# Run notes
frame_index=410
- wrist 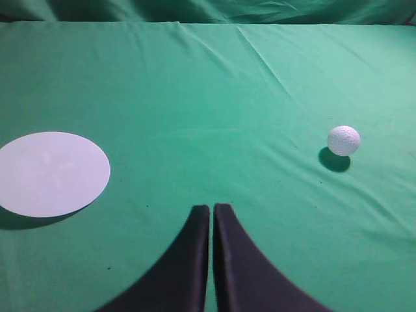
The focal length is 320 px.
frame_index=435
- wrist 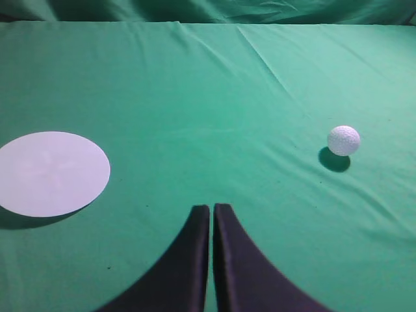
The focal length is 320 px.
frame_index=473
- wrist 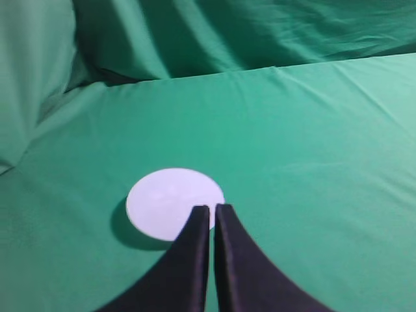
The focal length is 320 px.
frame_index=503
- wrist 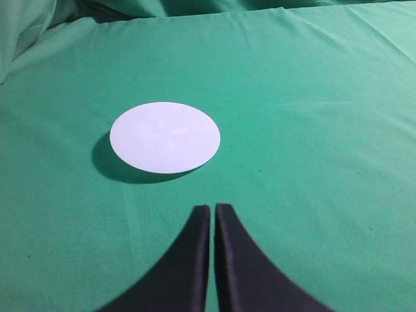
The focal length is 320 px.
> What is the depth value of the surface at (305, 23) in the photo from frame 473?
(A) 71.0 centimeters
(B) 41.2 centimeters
(A)
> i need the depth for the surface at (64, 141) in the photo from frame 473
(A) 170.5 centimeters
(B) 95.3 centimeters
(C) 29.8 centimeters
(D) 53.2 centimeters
(D)
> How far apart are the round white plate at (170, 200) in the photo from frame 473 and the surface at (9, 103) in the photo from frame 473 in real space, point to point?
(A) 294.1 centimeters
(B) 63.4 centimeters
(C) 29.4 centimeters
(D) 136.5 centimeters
(C)
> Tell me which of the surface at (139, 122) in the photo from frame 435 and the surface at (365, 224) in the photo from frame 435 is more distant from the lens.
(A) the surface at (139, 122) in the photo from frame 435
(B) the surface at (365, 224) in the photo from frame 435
(A)
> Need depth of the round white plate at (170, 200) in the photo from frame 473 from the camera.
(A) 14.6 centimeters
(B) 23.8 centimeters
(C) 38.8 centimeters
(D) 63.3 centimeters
(C)
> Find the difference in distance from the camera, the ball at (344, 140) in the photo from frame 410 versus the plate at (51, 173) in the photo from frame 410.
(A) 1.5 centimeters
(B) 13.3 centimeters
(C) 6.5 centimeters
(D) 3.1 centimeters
(C)
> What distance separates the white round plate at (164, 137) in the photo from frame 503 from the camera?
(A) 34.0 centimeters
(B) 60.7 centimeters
(A)
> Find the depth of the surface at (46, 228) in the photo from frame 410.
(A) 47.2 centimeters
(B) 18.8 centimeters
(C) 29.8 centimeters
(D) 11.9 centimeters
(C)
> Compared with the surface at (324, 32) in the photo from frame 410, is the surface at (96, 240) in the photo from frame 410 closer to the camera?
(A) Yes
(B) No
(A)
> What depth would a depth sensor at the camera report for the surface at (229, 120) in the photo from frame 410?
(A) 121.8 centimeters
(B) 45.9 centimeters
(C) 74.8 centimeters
(B)
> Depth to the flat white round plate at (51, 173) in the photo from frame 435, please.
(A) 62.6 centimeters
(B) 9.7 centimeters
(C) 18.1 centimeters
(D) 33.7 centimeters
(D)
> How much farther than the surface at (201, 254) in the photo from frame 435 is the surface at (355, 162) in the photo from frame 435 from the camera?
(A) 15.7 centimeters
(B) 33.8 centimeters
(B)
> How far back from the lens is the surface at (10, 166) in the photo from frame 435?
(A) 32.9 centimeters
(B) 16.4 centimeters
(A)
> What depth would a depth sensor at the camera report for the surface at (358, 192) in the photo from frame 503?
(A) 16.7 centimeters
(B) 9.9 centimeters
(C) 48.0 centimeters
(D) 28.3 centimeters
(D)
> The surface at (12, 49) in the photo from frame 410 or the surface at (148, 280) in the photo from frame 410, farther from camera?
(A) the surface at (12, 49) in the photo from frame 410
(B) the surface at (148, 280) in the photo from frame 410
(A)
